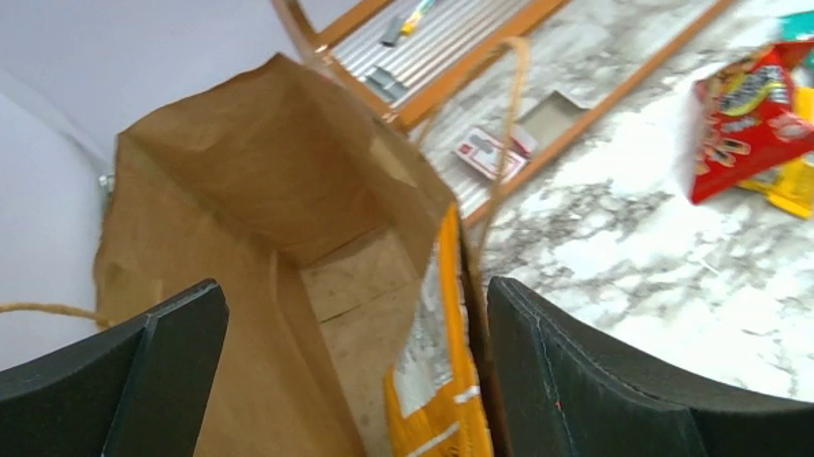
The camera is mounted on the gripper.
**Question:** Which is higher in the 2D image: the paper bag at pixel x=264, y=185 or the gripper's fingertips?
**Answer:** The paper bag at pixel x=264, y=185.

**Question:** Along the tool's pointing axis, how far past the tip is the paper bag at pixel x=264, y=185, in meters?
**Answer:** 0.209 m.

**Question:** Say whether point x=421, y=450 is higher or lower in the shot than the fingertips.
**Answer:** Lower.

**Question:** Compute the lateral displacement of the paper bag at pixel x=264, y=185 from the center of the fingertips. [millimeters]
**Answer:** Left: 81 mm.

